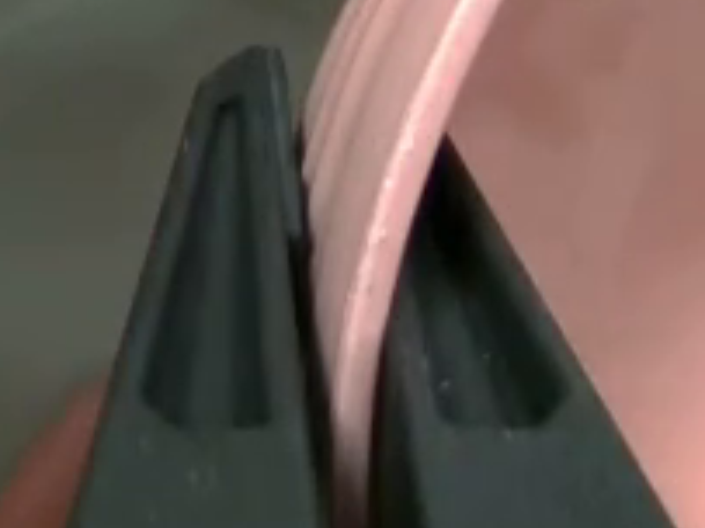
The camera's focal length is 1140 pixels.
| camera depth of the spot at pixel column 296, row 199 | 9.3 cm |
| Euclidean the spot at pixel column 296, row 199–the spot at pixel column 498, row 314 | 1.9 cm |
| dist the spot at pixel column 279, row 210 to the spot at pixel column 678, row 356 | 9.3 cm |
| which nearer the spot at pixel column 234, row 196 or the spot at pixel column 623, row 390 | The spot at pixel column 234, row 196 |
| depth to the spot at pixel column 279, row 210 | 9.2 cm |
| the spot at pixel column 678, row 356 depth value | 16.7 cm |
